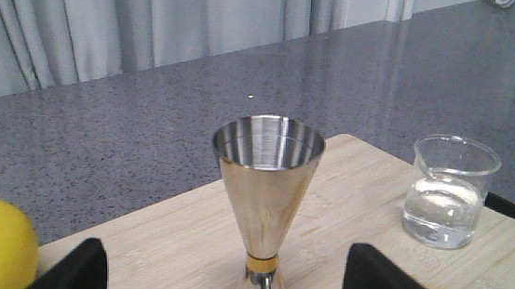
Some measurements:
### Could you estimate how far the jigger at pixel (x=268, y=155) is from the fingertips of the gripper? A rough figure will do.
9 centimetres

